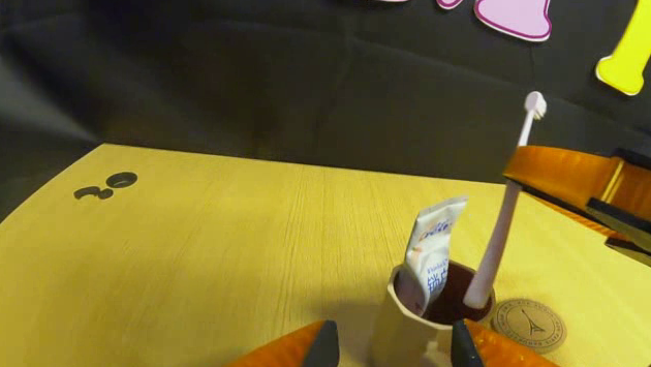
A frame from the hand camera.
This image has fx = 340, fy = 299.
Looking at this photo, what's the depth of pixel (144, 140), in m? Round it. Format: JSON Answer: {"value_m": 0.53}
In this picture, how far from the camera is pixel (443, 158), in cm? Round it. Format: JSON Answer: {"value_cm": 55}
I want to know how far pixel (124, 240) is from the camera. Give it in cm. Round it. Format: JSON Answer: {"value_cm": 34}
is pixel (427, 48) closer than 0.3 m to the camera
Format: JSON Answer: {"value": false}
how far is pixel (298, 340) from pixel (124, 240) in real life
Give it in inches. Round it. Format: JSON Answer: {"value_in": 12}
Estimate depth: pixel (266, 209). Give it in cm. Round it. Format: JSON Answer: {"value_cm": 43}
